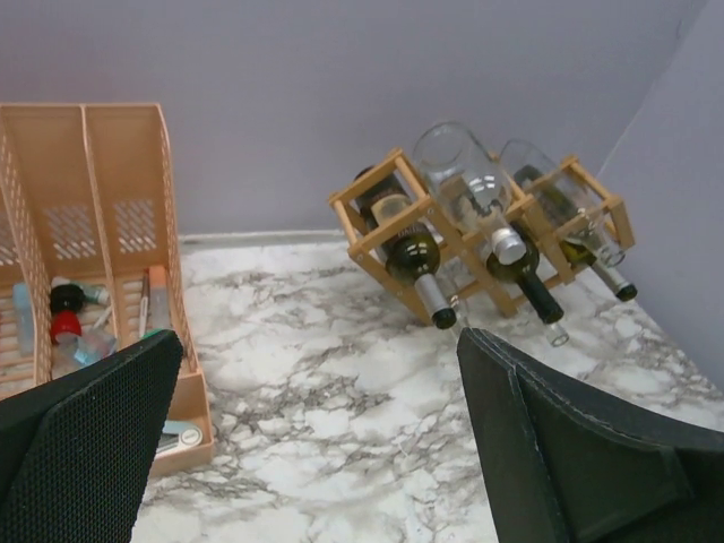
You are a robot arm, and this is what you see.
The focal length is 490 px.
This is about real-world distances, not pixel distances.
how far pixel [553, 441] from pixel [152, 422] roughly 95 mm
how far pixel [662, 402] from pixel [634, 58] roughly 580 mm
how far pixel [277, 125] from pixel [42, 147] roughly 316 mm
